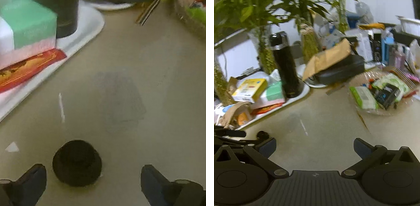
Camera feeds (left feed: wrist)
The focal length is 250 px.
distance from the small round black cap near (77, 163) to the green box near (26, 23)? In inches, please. 6
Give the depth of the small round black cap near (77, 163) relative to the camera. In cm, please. 19
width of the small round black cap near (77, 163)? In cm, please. 4
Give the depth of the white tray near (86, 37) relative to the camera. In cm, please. 30
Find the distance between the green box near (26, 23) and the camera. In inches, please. 10
